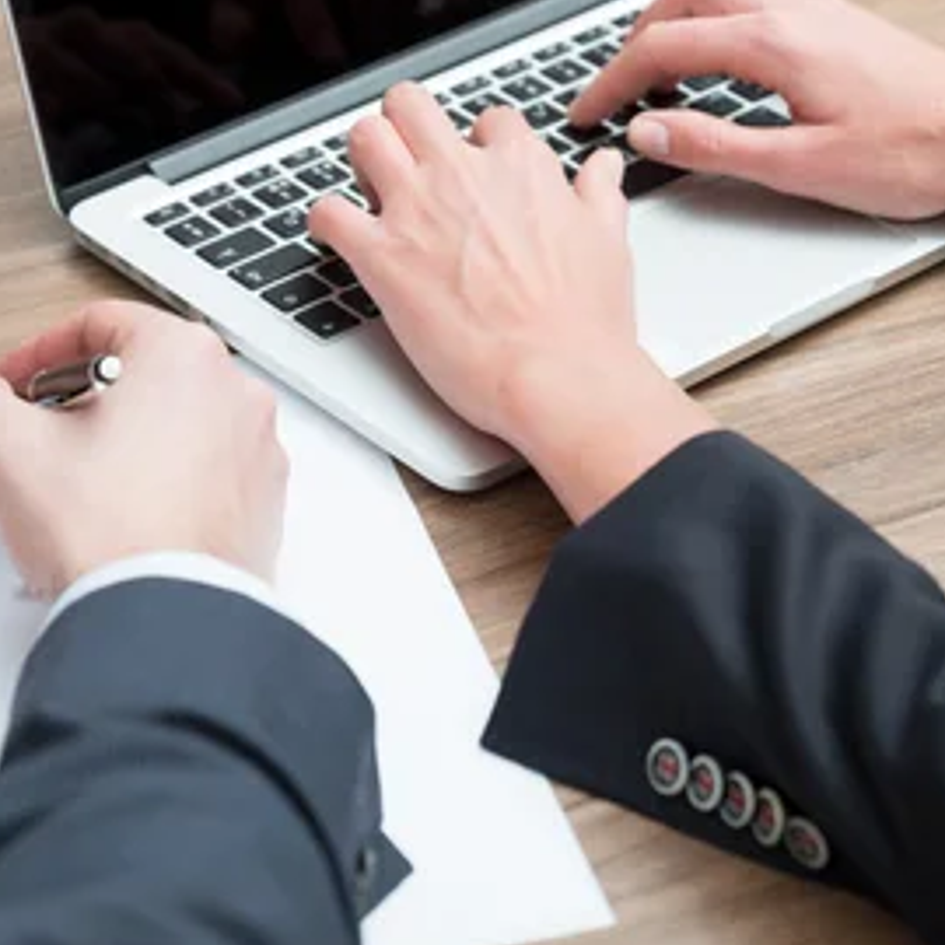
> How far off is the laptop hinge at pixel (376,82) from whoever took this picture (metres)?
I'd say 1.453 m.
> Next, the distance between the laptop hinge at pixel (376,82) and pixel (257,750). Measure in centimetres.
~40.2 cm
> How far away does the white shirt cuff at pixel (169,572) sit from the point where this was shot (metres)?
I'd say 1.171 m.
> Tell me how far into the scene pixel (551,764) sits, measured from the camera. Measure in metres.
1.179 m, roughly.
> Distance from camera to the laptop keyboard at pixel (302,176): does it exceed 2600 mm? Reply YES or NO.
NO
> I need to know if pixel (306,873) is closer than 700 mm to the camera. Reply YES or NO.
NO
